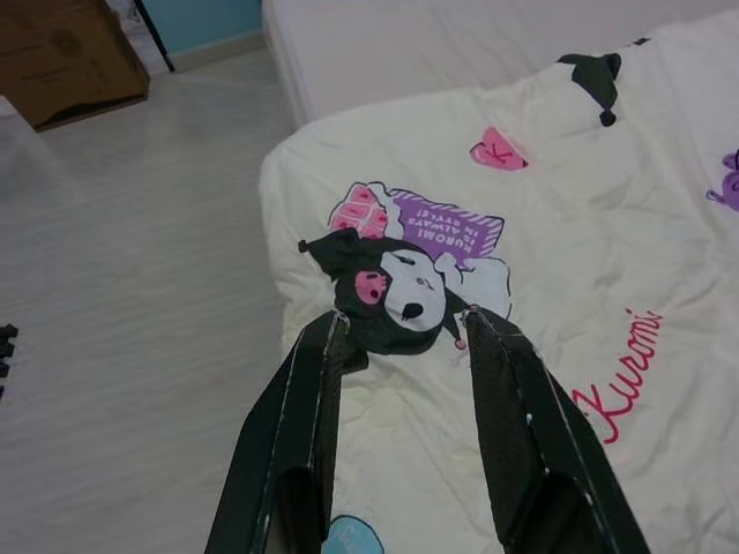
Given the surface at (539, 223) and the surface at (699, 519), return the one farther from the camera.
surface at (539, 223)

In terms of depth, which comes first from the camera: the surface at (714, 83) or the surface at (537, 418)?
surface at (537, 418)

Judge whether the surface at (42, 384) lies more than 200 centimeters away from the camera. Answer yes or no.
No.

Need depth of the surface at (19, 511) from the camera. I need it in cm. Digits only.
85.5

Measure how far the surface at (537, 418) and the surface at (699, 519) are from each other. I need it in cm. Digits only.
35.8

Tell me how far into the scene the surface at (557, 356) sits, measured from the camera. I need it in cm. Digits only.
41.6

how far is the surface at (714, 83) from the surface at (539, 223) in real life
I need it in cm. Digits only.
32.7

